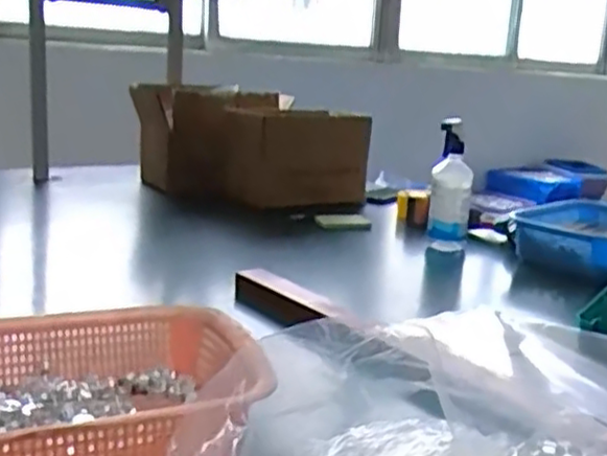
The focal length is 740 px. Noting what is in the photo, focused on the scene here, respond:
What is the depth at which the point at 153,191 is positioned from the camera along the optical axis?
164.4cm

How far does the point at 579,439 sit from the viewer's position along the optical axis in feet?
1.690

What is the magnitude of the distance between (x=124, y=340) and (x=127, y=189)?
102.0 centimetres

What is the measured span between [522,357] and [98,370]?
0.435m

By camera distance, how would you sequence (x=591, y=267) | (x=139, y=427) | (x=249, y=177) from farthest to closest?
(x=249, y=177)
(x=591, y=267)
(x=139, y=427)

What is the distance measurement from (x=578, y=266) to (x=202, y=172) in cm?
71.6

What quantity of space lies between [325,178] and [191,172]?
282 millimetres

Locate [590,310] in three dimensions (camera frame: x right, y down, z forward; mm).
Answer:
(332, 95, 841)

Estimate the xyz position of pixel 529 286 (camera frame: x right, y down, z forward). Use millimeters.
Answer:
(354, 91, 1148)

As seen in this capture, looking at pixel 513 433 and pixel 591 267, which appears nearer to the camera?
pixel 513 433

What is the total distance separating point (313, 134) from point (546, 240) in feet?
1.569

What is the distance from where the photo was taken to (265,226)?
1339mm

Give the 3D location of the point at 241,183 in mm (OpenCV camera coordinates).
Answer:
(-124, -89, 1483)

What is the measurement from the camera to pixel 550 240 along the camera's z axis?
3.746 ft

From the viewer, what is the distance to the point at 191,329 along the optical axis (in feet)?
2.140

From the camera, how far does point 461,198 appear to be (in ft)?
3.843

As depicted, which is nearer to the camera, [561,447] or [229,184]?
[561,447]

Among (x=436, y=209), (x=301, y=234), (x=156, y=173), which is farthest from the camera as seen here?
(x=156, y=173)

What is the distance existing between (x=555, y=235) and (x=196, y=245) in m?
0.585

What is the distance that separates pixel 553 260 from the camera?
111.9 centimetres

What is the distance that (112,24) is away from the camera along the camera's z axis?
107.73 inches

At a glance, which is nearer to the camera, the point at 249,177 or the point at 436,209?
the point at 436,209

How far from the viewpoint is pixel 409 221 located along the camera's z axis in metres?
1.389
